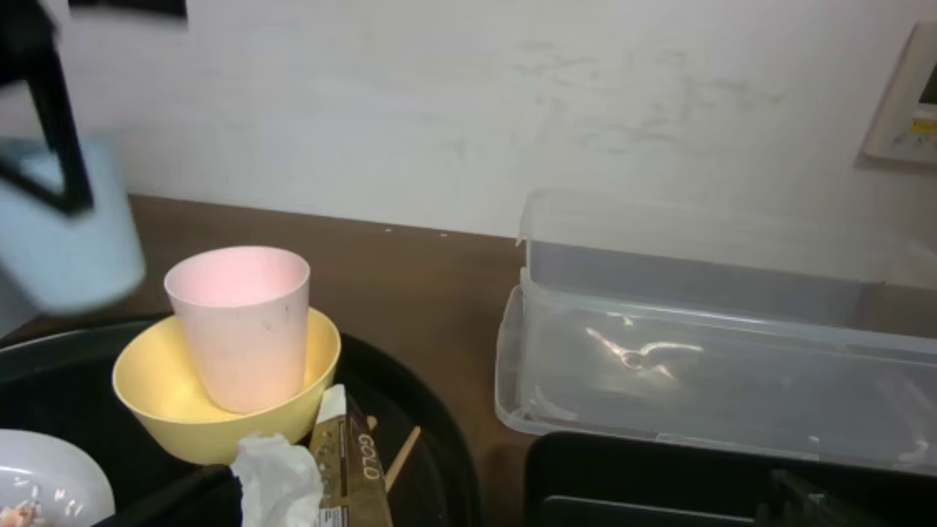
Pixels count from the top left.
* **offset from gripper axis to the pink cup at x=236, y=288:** 16 cm left / 6 cm down
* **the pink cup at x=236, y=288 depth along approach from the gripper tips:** 23 cm
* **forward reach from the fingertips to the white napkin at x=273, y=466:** 10 cm
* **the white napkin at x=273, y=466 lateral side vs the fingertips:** left
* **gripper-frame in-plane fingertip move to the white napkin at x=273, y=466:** 9 cm left / 8 cm down
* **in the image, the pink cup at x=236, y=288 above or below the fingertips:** above
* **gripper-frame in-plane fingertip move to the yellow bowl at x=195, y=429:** 15 cm left / 10 cm down
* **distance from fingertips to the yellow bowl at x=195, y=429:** 23 cm
